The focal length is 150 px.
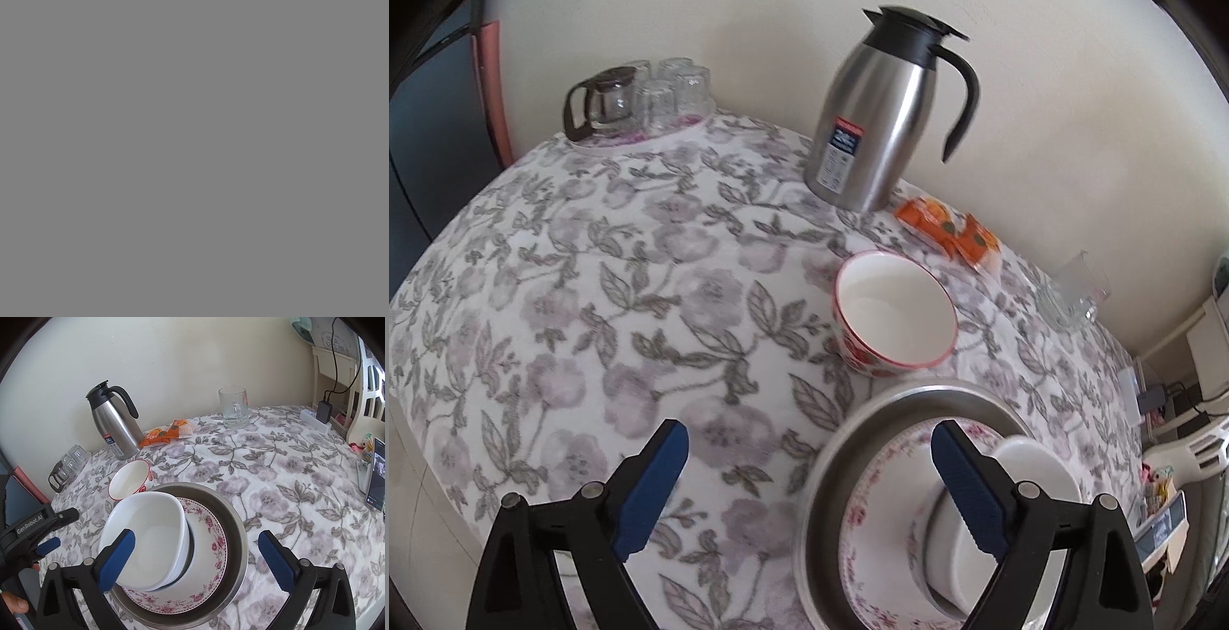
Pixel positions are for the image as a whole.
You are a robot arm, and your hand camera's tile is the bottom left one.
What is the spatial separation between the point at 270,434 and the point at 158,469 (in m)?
0.318

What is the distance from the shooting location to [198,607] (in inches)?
5.17

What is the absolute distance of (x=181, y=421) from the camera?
0.429 meters

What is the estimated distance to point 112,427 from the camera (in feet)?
1.233

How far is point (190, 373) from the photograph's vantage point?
0.403 m

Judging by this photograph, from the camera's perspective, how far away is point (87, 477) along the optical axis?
489 mm

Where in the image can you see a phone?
(377, 476)

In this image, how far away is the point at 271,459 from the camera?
0.952 feet

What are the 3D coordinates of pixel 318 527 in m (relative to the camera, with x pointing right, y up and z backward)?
(0.217, -0.071, -0.187)

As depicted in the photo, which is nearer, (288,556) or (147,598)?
(288,556)

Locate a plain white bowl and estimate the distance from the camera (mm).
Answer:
(154, 533), 193 mm

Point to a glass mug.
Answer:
(234,407)

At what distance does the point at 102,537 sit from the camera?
0.146m

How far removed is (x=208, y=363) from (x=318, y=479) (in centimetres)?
48.0

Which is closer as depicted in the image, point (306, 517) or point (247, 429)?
point (306, 517)

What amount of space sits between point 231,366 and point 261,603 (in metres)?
0.634

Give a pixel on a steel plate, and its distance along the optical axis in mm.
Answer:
[237, 533], 177 mm

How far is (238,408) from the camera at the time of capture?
1.122 ft

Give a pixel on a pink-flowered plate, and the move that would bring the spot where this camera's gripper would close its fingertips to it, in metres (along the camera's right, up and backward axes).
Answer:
[211,533], offset (0.023, -0.031, -0.074)

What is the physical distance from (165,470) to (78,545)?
1.113ft

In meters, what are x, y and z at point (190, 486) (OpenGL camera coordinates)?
(-0.008, 0.001, -0.243)

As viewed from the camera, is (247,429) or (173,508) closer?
(173,508)
